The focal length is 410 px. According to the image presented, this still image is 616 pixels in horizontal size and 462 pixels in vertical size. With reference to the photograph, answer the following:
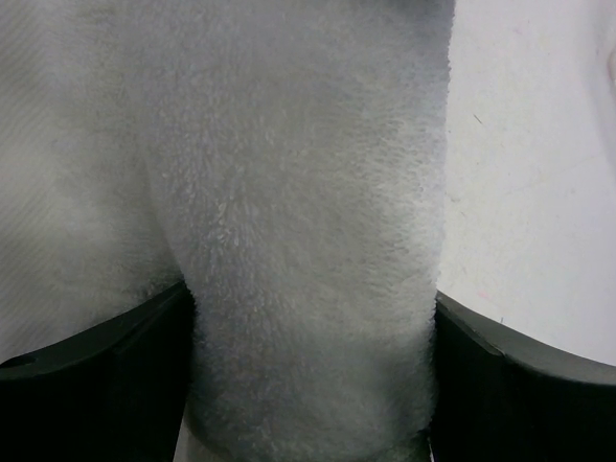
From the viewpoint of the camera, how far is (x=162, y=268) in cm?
13.1

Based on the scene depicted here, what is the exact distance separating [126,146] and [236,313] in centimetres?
6.4

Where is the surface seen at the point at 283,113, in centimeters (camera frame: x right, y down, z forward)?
(-0.6, -3.0, 10.6)

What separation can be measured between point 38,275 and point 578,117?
408 mm

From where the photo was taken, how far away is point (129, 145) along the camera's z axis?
0.127m

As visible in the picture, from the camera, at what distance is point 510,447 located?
7.1 centimetres

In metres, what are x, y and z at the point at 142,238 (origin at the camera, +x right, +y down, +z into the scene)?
(-0.052, 0.003, 0.130)

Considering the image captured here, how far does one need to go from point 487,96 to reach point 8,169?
0.269 m

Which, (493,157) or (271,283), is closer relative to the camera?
(271,283)

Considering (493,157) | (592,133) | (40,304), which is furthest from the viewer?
(592,133)

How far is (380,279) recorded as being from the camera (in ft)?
0.337

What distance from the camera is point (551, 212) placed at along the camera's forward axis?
331 millimetres

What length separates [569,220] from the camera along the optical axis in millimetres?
351

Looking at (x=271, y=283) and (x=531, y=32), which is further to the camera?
(x=531, y=32)

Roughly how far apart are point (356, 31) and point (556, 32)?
31.1 centimetres

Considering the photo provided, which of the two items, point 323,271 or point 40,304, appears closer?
point 323,271

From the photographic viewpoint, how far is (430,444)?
0.115 m

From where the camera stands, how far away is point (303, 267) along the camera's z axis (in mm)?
103

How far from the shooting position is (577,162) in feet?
1.169

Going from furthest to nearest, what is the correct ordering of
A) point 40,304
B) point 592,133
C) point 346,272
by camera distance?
1. point 592,133
2. point 40,304
3. point 346,272

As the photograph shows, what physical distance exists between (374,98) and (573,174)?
12.83 inches

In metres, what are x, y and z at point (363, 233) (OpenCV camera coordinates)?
(0.014, 0.001, 0.102)

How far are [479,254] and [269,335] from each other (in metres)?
0.212
